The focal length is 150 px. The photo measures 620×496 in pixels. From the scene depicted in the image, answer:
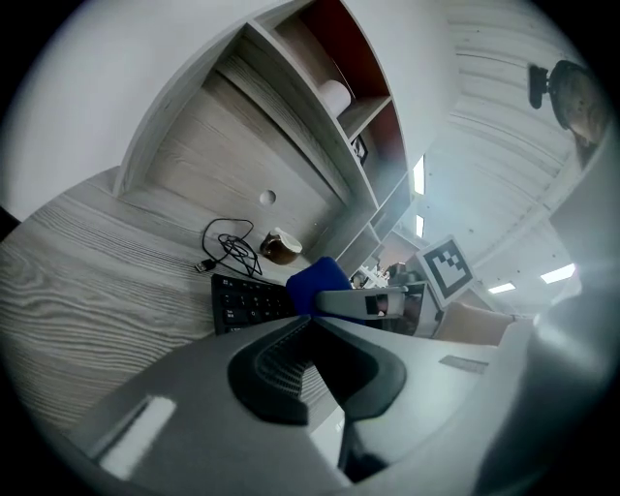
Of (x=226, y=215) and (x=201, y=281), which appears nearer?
(x=201, y=281)

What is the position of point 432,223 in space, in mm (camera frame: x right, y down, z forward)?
(3333, -648, 3241)

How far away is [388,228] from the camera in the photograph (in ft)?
2.368

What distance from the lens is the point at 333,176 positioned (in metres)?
0.472

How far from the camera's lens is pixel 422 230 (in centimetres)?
378.9

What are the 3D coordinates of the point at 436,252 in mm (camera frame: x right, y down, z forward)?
(138, 6, 130)

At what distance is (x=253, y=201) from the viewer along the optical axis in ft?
1.319

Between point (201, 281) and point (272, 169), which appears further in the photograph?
point (272, 169)

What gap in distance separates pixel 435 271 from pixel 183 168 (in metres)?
0.483

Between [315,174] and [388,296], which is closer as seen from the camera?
[388,296]

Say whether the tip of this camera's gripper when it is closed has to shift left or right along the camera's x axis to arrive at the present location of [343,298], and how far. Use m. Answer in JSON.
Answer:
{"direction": "right", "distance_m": 0.031}

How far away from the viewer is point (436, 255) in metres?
0.129

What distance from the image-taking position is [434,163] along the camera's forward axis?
1.820 meters

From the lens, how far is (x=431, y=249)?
0.132m

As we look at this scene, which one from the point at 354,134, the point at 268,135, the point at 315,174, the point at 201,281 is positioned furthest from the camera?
the point at 315,174

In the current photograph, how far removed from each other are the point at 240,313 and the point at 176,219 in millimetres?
220

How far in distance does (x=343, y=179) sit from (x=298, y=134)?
0.234 meters

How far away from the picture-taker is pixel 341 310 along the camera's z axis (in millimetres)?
156

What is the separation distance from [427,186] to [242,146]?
350.7 centimetres

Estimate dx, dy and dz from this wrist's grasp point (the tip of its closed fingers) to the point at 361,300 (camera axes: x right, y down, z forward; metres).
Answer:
(0.049, 0.005, 0.039)

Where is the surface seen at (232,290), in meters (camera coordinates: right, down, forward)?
(-0.089, 0.051, 0.156)

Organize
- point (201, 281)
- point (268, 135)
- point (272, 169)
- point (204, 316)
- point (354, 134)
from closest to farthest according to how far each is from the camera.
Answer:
point (204, 316), point (201, 281), point (354, 134), point (268, 135), point (272, 169)

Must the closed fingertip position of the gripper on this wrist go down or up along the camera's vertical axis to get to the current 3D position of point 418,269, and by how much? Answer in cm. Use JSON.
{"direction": "up", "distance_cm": 2.8}

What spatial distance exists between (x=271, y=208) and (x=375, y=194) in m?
0.413

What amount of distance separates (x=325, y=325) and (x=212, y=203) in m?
0.400

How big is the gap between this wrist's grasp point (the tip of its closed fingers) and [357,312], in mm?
62

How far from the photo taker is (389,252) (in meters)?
5.072
